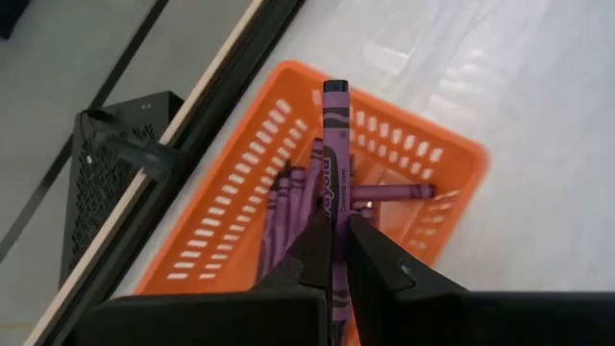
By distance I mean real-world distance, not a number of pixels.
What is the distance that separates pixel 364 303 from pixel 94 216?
605mm

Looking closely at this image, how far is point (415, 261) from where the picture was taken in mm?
71

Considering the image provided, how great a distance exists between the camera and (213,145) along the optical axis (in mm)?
230

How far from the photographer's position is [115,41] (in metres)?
1.397

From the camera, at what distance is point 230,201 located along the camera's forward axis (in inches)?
7.22

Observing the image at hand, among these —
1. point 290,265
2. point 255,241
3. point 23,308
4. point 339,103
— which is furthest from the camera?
point 23,308

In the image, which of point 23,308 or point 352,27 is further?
point 23,308

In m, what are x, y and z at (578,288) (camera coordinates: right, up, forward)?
(0.136, -0.057, 0.157)

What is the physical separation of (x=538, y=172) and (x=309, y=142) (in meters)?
0.136

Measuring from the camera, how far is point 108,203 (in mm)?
535

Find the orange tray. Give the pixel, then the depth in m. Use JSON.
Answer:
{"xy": [226, 231], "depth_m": 0.192}

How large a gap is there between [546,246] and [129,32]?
168.5cm

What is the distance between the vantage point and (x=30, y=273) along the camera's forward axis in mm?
1241

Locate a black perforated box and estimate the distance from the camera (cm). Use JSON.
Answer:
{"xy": [96, 183], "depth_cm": 55.5}

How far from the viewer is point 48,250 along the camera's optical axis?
124.6cm

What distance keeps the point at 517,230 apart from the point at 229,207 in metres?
0.163

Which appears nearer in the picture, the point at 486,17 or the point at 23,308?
the point at 486,17

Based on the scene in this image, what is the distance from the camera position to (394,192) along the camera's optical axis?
182mm

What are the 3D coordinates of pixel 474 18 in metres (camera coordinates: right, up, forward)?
(0.106, 0.102, 0.199)

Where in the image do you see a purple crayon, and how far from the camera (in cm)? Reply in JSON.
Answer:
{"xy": [334, 164], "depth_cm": 9.6}
